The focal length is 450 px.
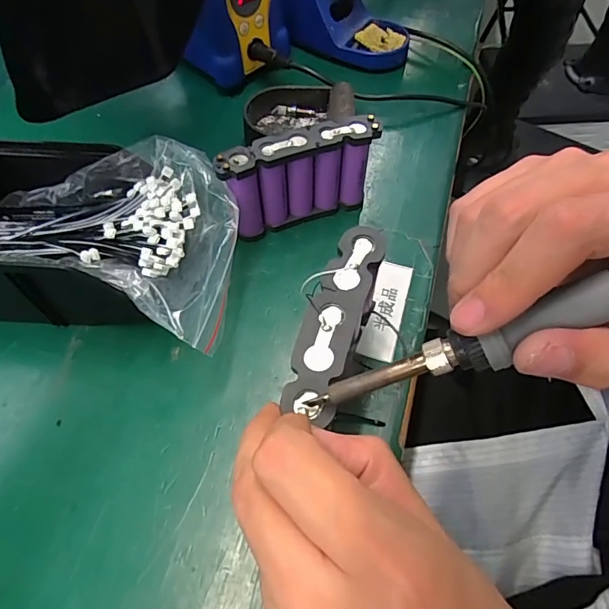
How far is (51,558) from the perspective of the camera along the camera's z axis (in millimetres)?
249

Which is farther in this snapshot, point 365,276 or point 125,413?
point 125,413

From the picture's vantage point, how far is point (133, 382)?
29.7 cm

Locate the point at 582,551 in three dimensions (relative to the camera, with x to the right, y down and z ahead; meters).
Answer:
(0.208, 0.182, 0.345)

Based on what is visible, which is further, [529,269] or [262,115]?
[262,115]

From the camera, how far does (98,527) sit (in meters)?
0.256

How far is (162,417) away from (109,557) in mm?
75

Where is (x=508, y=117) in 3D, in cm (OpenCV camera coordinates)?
(34.3, -31.6, 73.7)

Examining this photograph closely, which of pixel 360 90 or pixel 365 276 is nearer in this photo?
pixel 365 276

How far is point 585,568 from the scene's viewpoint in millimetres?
342

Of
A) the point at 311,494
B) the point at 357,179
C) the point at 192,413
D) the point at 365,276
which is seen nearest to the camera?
the point at 311,494

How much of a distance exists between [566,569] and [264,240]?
0.339 meters

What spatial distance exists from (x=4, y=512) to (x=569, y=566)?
0.385m

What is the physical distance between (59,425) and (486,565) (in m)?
0.326

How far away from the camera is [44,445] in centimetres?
27.8

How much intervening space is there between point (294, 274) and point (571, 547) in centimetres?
29.4

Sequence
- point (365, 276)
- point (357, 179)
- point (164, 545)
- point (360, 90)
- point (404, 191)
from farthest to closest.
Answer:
point (360, 90) → point (404, 191) → point (357, 179) → point (164, 545) → point (365, 276)

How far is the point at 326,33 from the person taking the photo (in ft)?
1.541

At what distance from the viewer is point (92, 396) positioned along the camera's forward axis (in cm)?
29.3

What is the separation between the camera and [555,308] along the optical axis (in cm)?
14.9

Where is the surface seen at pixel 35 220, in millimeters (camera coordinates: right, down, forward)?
(-197, -63, 332)

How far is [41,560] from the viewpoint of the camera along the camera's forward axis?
249 millimetres

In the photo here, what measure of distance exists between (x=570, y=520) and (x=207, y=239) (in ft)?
1.129
